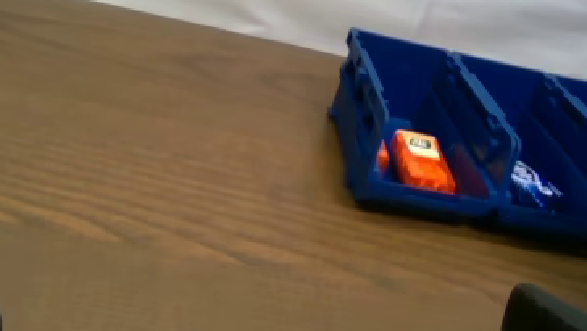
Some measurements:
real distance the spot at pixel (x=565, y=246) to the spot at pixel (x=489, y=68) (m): 0.17
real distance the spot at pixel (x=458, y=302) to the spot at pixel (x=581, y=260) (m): 0.14
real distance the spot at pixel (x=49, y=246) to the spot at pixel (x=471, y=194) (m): 0.30
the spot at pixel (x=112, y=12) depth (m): 0.56
